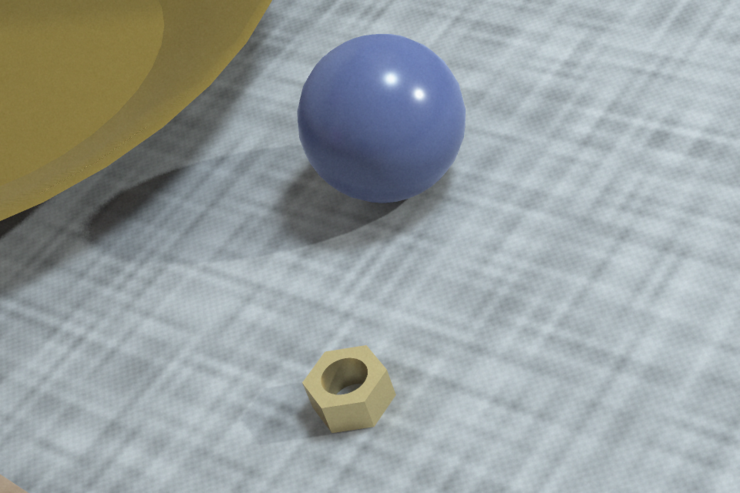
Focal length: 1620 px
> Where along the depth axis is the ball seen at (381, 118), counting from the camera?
approximately 36.3cm
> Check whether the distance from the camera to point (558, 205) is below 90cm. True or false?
true
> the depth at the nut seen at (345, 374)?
approximately 34.8cm
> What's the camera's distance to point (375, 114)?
approximately 36.3cm
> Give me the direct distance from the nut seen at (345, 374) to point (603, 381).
approximately 5.5cm
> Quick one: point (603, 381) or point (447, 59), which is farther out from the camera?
point (447, 59)
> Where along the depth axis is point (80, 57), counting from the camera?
approximately 46.5cm
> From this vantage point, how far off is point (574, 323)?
approximately 34.7cm
